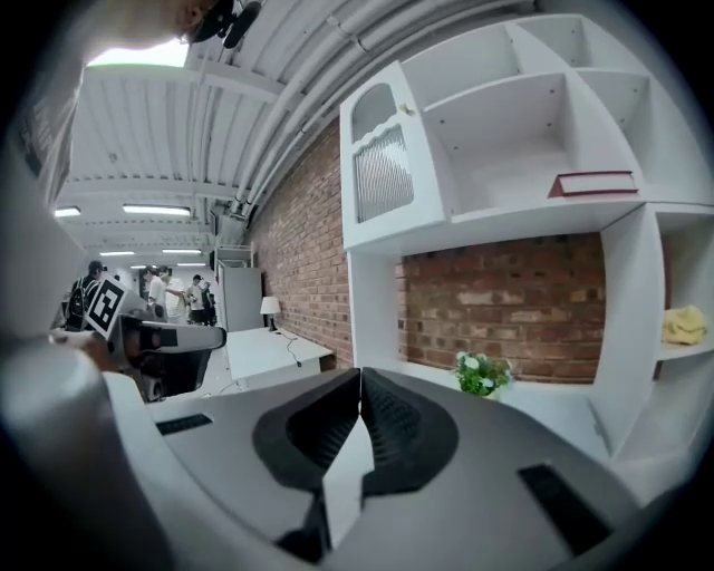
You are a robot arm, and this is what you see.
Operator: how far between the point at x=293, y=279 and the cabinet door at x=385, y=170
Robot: about 131 cm
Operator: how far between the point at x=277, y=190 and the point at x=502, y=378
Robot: about 257 cm
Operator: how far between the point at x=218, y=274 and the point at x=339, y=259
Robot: about 209 cm
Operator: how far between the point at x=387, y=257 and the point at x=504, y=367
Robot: about 53 cm
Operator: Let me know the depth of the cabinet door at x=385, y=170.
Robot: about 38 cm
